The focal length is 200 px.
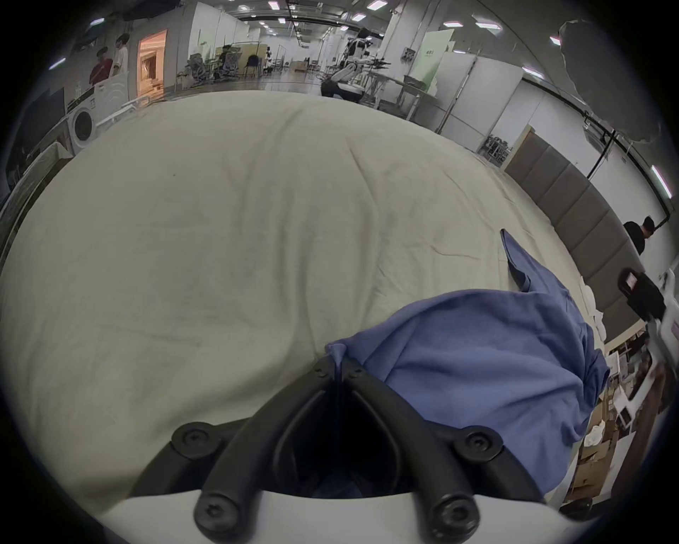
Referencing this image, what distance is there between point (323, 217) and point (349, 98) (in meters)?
3.85

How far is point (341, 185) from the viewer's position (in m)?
0.19

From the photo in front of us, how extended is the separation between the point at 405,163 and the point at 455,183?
11.4 cm

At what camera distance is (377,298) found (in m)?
0.13

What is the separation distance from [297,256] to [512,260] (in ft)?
0.92

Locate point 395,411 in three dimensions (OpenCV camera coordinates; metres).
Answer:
(0.020, 0.051, 0.061)

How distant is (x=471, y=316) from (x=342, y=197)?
156 mm

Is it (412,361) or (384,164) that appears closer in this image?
(412,361)

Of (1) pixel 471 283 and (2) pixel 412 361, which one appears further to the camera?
(1) pixel 471 283

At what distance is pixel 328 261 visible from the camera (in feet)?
0.43

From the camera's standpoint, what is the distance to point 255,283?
10.5cm

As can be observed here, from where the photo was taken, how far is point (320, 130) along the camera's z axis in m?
0.29

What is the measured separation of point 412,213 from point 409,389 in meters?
0.17

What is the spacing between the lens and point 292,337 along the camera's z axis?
98 mm

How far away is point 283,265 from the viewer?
11.7 cm

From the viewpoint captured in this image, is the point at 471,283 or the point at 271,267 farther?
the point at 471,283

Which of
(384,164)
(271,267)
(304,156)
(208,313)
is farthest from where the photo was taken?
(384,164)

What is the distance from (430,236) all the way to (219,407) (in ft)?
0.69

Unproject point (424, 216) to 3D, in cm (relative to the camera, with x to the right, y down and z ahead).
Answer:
(9.3, -6.1, 20.1)

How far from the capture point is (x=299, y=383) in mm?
80

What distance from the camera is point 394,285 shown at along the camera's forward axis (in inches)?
5.31

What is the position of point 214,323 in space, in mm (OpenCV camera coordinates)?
(-63, 25, 87)

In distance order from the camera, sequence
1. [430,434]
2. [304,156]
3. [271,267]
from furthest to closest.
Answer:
[304,156]
[271,267]
[430,434]
